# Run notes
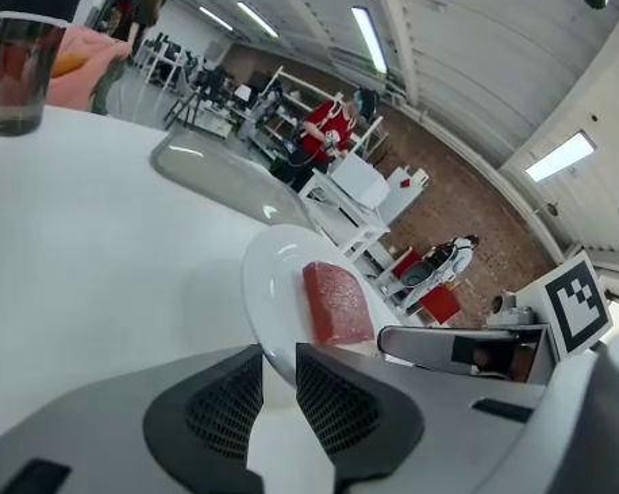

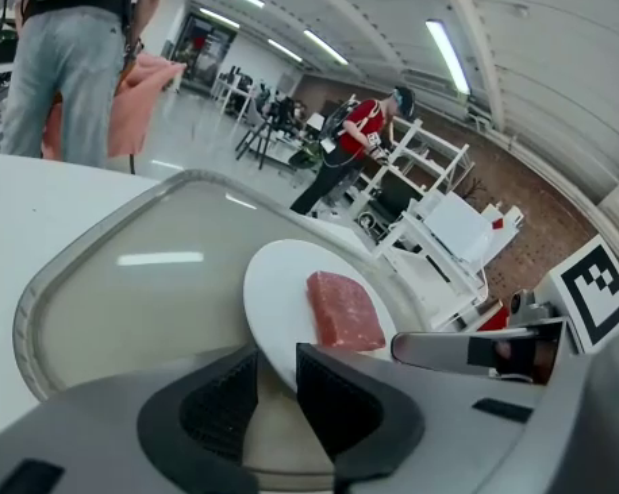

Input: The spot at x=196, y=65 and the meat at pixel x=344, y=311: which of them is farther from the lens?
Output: spot at x=196, y=65
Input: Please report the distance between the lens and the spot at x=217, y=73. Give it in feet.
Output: 12.7
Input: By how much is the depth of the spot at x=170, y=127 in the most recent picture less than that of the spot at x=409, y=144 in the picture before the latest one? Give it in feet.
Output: 4.2
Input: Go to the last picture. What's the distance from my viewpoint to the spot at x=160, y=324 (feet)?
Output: 0.3
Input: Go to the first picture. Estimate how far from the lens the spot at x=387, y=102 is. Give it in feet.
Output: 10.9
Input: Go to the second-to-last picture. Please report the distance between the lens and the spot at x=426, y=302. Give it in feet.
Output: 9.7
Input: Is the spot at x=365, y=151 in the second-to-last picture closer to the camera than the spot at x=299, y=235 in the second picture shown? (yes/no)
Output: no
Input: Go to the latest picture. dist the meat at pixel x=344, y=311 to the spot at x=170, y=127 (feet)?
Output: 10.2
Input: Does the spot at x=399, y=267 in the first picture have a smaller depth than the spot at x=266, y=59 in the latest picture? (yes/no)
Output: yes
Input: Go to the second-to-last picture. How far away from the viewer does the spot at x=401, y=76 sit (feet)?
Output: 9.0
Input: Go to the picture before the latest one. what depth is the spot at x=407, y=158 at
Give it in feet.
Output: 11.1
